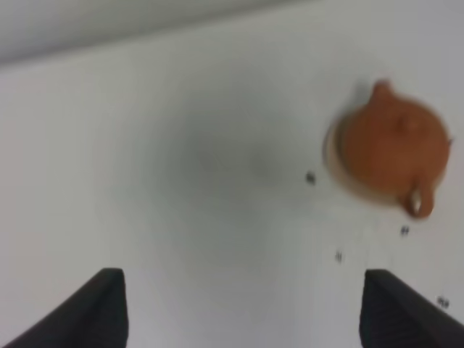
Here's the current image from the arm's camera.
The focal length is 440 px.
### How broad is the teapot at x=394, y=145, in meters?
0.093 meters, roughly.

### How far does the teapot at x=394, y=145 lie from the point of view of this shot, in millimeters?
Approximately 356 millimeters.

